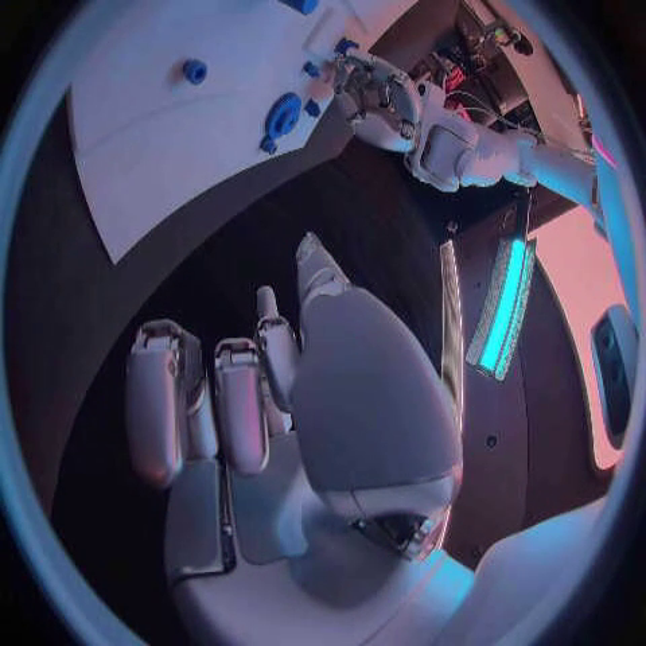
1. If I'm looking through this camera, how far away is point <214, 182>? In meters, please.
0.200 meters from the camera.
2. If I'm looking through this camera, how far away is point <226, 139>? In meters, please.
0.155 meters from the camera.
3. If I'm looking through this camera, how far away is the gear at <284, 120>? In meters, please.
0.189 meters from the camera.
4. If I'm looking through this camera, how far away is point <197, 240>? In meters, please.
0.277 meters from the camera.
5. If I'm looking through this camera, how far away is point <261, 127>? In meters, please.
0.185 meters from the camera.
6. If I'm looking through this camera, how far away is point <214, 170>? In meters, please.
0.181 meters from the camera.
